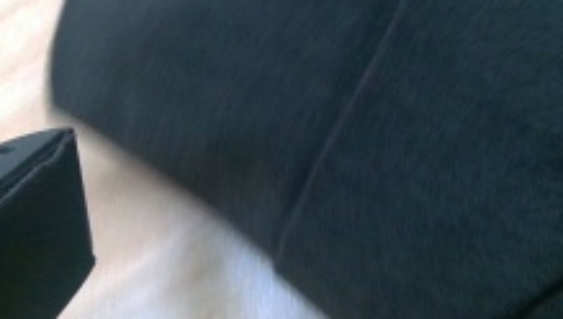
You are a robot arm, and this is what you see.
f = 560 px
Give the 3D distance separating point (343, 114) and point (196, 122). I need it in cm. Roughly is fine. Looks like 3 centimeters.
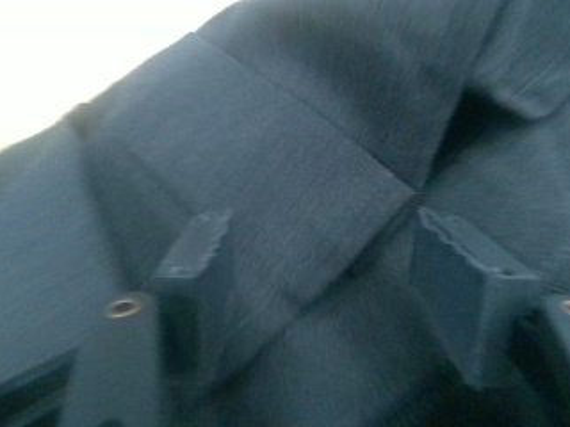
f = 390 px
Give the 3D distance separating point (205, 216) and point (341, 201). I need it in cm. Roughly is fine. Looks like 4 centimeters.
